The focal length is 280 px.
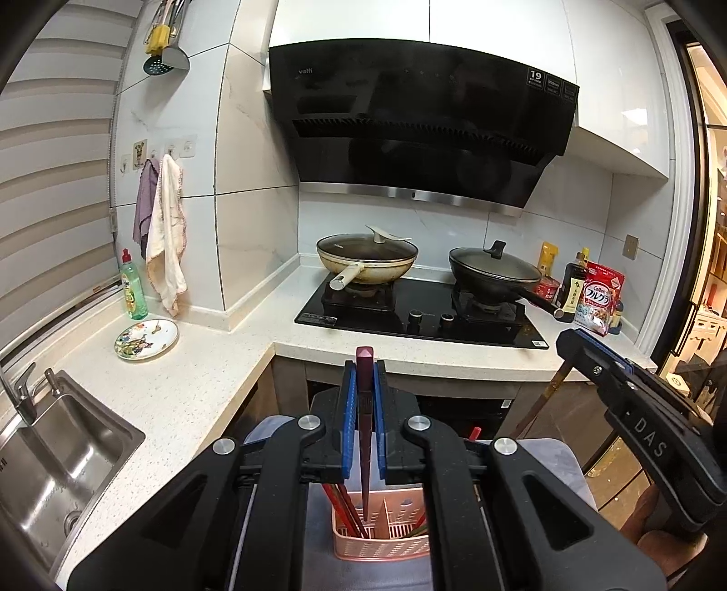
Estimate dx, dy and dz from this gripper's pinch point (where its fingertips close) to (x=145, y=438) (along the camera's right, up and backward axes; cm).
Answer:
(-39.1, -22.1, -20.4)

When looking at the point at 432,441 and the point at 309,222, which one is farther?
the point at 309,222

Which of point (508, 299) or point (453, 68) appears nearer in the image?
point (453, 68)

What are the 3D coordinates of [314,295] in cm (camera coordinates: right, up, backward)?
(-16.5, -0.1, -92.3)

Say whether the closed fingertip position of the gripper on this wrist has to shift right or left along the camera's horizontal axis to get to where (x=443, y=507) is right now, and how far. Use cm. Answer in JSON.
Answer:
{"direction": "right", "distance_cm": 1.8}

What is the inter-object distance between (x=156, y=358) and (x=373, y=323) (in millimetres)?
598

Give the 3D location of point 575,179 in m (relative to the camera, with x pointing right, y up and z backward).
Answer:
(0.943, 0.514, -0.904)

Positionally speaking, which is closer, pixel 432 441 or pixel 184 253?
pixel 432 441

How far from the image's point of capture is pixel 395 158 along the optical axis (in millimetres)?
886

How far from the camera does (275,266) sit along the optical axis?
984 mm

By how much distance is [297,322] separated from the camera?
0.768m

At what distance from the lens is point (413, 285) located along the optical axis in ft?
3.512

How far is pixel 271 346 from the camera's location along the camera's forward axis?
26.09 inches

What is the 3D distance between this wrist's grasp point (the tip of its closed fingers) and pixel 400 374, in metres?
0.573

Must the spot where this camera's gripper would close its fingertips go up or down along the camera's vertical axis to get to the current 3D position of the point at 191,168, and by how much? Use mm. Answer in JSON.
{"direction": "up", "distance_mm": 342}

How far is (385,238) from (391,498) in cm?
69.2

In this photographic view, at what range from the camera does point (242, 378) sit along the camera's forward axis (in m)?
0.537

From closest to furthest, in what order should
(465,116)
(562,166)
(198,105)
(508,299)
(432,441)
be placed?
1. (432,441)
2. (198,105)
3. (465,116)
4. (508,299)
5. (562,166)

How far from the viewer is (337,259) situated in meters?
0.780

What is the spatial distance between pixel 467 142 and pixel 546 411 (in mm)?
892

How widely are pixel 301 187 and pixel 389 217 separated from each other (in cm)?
37.6

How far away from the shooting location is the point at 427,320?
32.36 inches

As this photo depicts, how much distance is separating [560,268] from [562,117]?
2.473 feet

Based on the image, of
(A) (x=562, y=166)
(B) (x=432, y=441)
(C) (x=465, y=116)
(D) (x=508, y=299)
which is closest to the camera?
(B) (x=432, y=441)

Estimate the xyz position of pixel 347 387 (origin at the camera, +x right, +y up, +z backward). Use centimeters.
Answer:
(-0.6, -3.6, -10.5)

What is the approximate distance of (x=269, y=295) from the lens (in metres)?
0.915

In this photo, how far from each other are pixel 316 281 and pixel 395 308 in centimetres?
34.3
